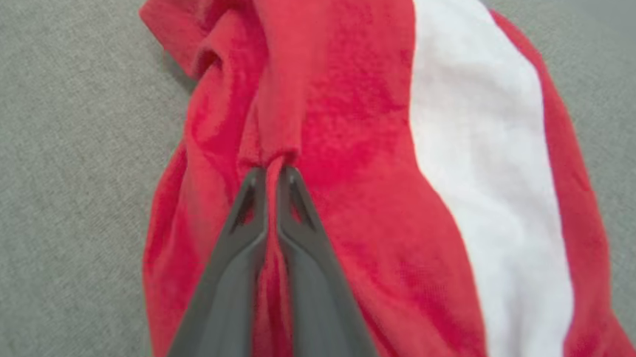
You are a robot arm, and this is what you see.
(1) Give me the direct distance from the garment at (363, 105) to the spot at (581, 67).
Solution: ~19.0 cm
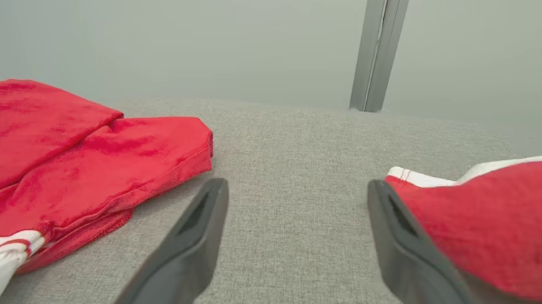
(2) Give me the direct distance from the spot at (396, 270) to the spot at (298, 163).
Solution: ~23.9 cm
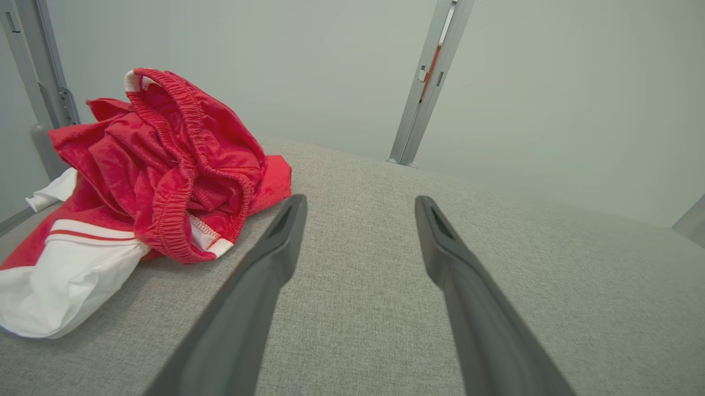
(3) Give me the direct distance from the garment at (159, 176) to the spot at (388, 225).
Solution: ~22.3 cm
